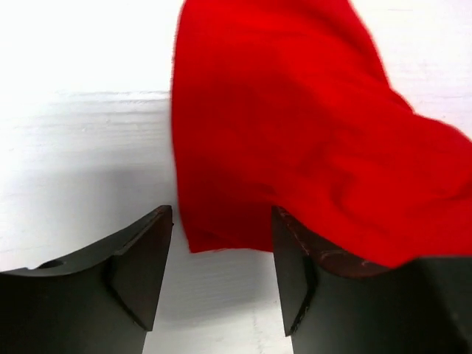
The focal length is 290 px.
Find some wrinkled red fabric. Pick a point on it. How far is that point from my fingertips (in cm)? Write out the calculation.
Where the fingertips would meet: pixel (219, 212), depth ≈ 14.9 cm
Wrinkled red fabric: pixel (290, 119), depth ≈ 14.6 cm
Forward = object depth - fingertip depth = 14.6 - 14.9 = -0.3 cm
Right of the fingertips ≈ 3.6 cm
Down from the fingertips ≈ -4.7 cm
Total distance = sqrt(forward^2 + right^2 + down^2) = sqrt((-0.3)^2 + 3.6^2 + (-4.7)^2) = 5.9 cm
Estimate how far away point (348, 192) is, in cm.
15.4
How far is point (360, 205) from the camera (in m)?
0.16
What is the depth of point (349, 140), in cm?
14.9
